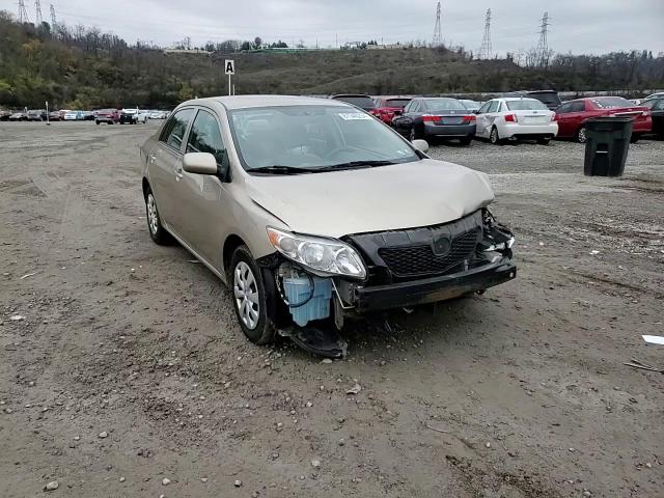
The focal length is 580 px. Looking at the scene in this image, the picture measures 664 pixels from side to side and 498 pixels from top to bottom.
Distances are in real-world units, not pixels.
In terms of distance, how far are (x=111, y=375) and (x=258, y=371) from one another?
95cm

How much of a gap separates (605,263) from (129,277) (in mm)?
4737

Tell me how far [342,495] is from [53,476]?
1.39 metres

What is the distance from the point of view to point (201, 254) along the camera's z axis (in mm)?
5008

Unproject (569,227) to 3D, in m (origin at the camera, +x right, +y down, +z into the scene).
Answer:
(3.01, -0.27, 7.39)

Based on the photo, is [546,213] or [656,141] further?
[656,141]

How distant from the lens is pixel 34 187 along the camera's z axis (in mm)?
10789

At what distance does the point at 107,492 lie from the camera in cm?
268

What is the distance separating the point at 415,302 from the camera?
11.8 ft

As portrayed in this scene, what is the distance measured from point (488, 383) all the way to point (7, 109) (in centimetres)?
8595

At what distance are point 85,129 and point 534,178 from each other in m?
30.7

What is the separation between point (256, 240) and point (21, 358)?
1810 mm

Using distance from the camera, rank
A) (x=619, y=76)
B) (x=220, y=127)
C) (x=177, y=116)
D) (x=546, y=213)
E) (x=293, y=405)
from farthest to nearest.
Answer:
(x=619, y=76)
(x=546, y=213)
(x=177, y=116)
(x=220, y=127)
(x=293, y=405)

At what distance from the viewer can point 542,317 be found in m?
4.56

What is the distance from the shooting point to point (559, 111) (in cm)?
1997

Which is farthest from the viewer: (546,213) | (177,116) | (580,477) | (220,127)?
(546,213)

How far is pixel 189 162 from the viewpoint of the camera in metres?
4.34

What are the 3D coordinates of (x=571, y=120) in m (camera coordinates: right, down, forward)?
(7.88, -4.22, 19.16)

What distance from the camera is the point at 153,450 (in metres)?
2.97

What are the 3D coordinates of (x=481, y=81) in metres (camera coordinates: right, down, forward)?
(20.13, -22.50, 78.06)

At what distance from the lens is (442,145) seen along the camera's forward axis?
18.7 meters

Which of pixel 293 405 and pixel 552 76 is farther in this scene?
pixel 552 76
